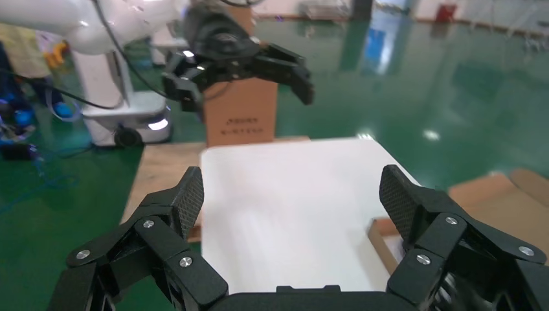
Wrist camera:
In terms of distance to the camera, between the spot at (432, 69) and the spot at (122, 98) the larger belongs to the spot at (432, 69).
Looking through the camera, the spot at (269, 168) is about 0.81 metres away.
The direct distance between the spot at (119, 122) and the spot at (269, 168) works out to 1.83 metres.
